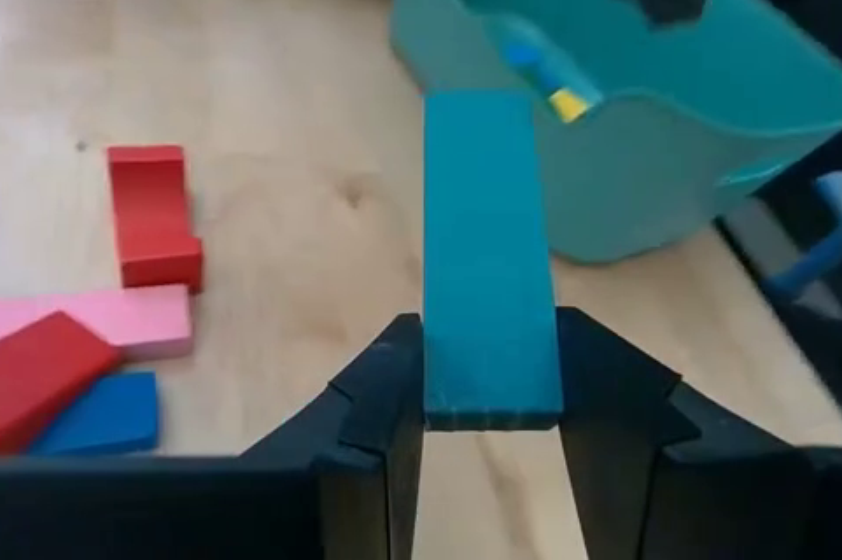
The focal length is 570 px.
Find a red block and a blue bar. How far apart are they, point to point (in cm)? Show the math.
Red block: pixel (151, 219), depth ≈ 23.5 cm
Blue bar: pixel (489, 280), depth ≈ 10.5 cm
Offset in the image plane ≈ 12.7 cm
Depth offset = 23.5 − 10.5 = 13.0 cm
Straight-line distance = √(offset in the image plane² + depth offset²) = √(12.7² + 13.0²) = 18.2 cm
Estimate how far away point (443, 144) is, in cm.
12.2
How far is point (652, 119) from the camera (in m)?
0.235
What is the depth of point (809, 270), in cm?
70.8
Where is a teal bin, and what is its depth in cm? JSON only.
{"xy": [650, 123], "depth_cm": 23.7}
